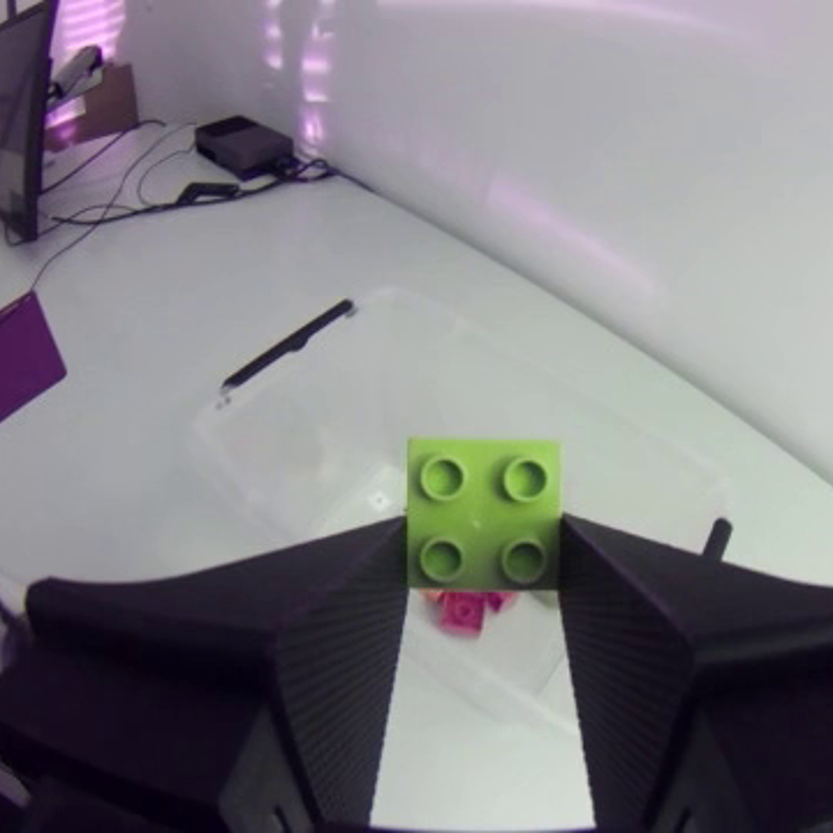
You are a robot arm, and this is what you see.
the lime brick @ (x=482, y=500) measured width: 30 mm
